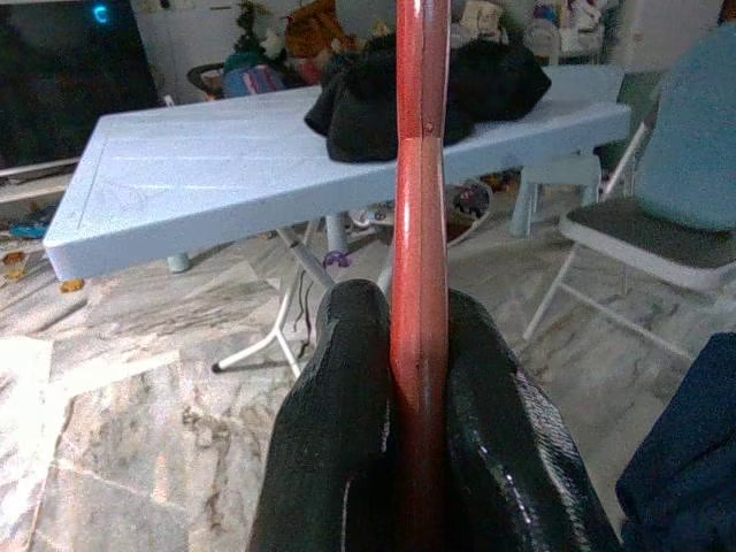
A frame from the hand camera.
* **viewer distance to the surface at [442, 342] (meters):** 0.070
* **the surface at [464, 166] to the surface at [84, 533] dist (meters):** 1.050
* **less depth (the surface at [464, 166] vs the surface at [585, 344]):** surface at [464, 166]
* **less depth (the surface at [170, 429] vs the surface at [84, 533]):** surface at [84, 533]
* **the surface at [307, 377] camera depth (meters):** 0.069
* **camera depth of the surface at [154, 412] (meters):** 1.239
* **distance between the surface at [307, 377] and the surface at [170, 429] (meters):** 1.274
